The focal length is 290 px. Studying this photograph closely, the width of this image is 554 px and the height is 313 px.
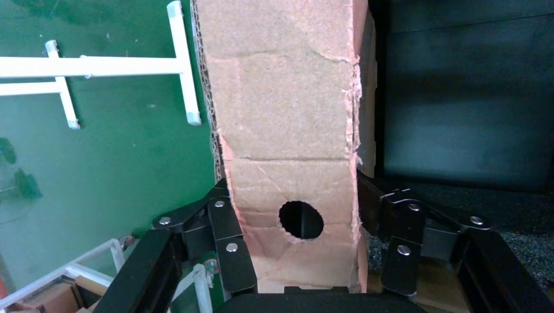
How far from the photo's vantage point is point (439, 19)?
0.859 feet
